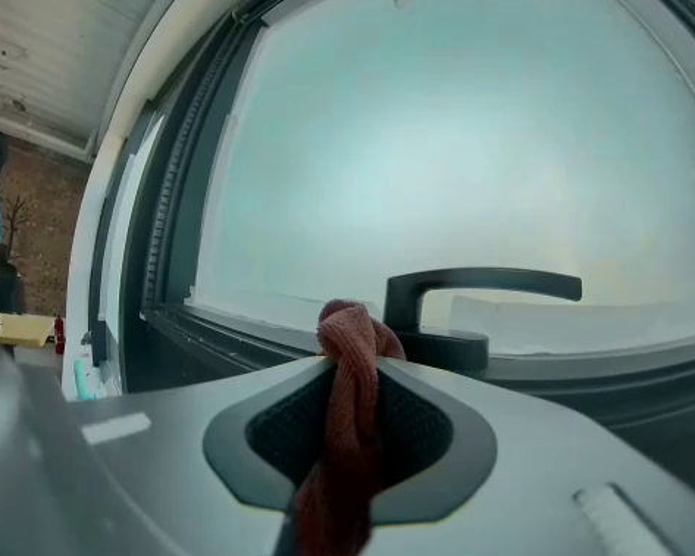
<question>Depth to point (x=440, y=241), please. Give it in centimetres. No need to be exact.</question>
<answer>17 cm</answer>
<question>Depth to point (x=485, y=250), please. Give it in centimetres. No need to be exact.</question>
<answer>16 cm</answer>
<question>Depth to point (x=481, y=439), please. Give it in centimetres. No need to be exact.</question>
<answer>5 cm</answer>
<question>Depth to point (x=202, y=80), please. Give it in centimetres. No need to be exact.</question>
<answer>32 cm</answer>
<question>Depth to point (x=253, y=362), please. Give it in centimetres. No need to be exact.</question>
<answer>18 cm</answer>
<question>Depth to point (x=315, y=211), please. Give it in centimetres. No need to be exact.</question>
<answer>24 cm</answer>
